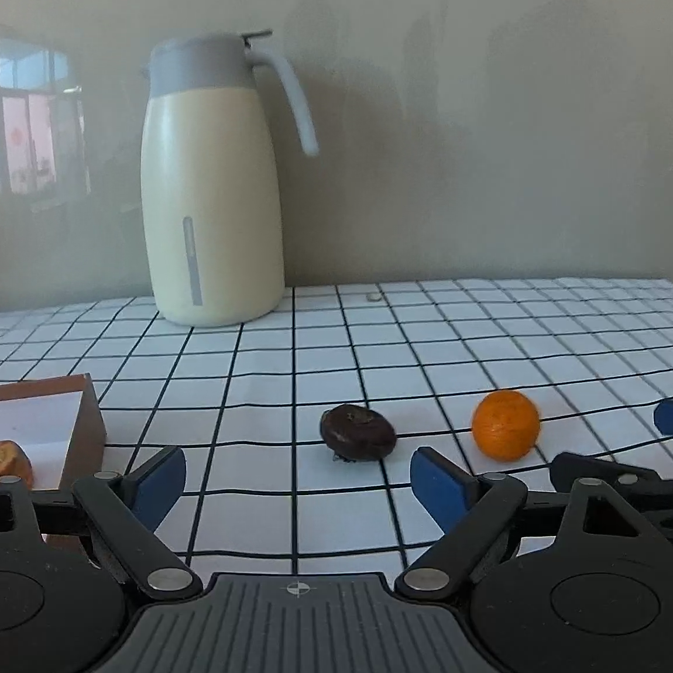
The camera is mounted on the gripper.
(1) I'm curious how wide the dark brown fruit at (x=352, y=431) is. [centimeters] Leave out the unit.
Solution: 4.0
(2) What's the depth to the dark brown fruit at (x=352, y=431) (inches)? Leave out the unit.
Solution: 8.7
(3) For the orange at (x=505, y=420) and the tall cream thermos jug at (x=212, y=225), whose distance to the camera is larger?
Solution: tall cream thermos jug
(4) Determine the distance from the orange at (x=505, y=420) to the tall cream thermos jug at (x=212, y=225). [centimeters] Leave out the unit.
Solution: 27.2
